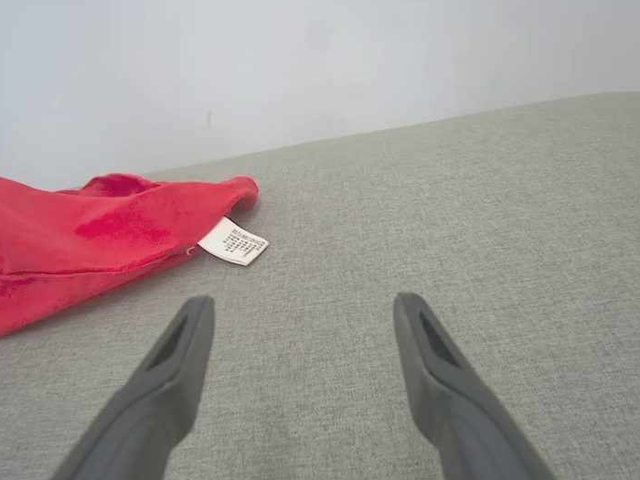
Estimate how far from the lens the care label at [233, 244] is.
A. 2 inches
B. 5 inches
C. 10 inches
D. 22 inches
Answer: C. 10 inches
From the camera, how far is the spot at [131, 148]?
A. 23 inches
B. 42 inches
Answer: A. 23 inches
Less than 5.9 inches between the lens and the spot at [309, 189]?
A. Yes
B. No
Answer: B. No
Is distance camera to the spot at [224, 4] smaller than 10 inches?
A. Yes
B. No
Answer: B. No
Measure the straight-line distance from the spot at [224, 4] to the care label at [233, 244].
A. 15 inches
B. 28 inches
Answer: A. 15 inches
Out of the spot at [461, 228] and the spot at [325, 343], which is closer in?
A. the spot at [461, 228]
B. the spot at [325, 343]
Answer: B. the spot at [325, 343]
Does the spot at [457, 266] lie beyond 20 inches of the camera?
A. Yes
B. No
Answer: B. No
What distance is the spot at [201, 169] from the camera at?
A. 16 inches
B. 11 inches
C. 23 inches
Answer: A. 16 inches
